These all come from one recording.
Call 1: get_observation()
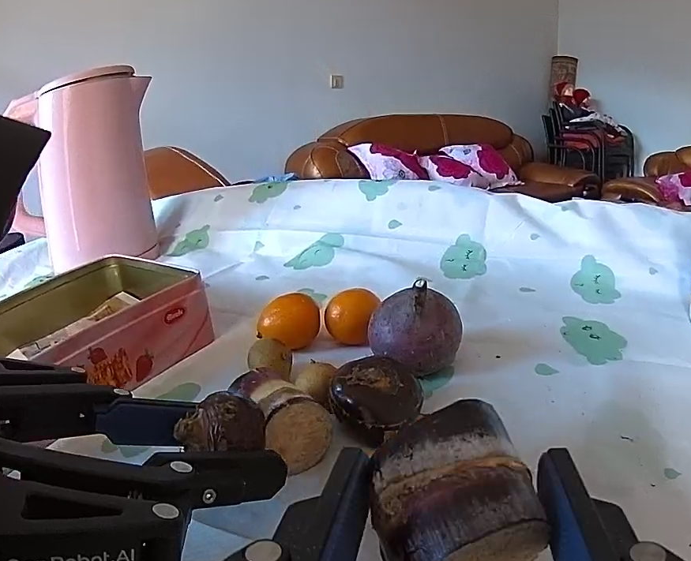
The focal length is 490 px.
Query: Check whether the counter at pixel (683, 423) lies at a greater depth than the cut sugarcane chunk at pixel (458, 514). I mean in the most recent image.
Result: yes
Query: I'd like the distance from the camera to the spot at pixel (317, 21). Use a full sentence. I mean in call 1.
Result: From the lens, the spot at pixel (317, 21) is about 2.79 m away.
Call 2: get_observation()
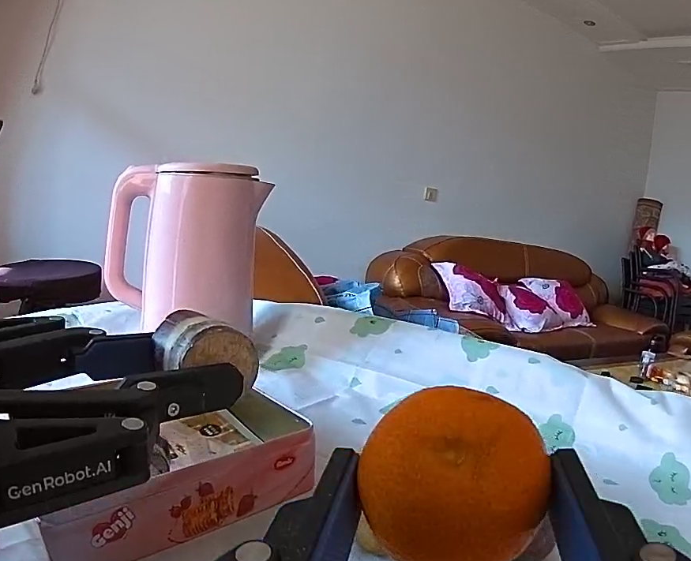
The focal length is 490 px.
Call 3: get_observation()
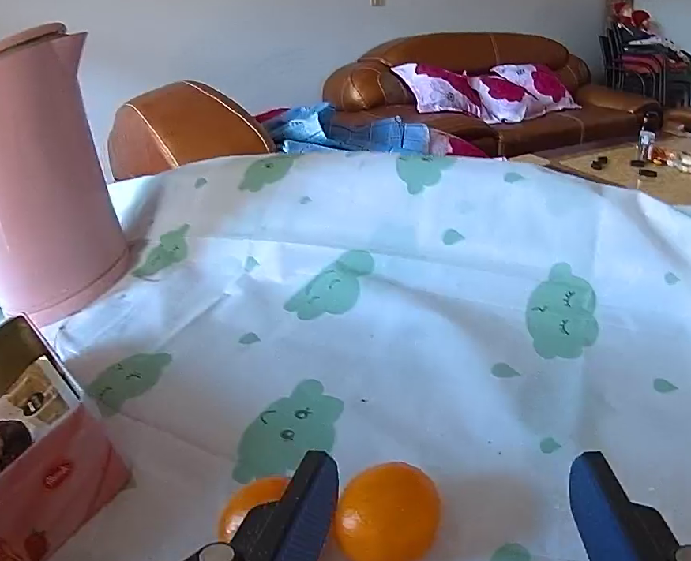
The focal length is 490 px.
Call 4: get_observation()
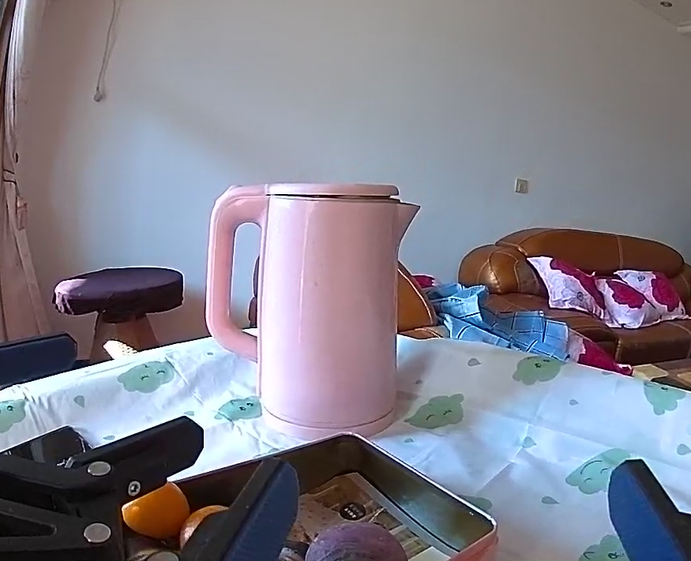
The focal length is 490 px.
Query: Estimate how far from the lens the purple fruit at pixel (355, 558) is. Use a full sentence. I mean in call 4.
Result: By my estimate, the purple fruit at pixel (355, 558) is 0.20 m from the camera.
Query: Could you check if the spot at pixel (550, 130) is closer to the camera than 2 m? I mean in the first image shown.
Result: no
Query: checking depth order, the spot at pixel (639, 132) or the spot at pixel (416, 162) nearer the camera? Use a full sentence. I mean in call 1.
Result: Comparing the spot at pixel (639, 132) and the spot at pixel (416, 162), the smaller distance from the camera belongs to the spot at pixel (416, 162).
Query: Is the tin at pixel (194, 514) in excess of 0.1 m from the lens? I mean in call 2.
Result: yes
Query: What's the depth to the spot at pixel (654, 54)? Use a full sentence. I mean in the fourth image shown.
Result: The spot at pixel (654, 54) sits 3.03 m from the camera.
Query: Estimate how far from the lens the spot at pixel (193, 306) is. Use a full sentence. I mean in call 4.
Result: The camera sees the spot at pixel (193, 306) at a depth of 2.49 m.
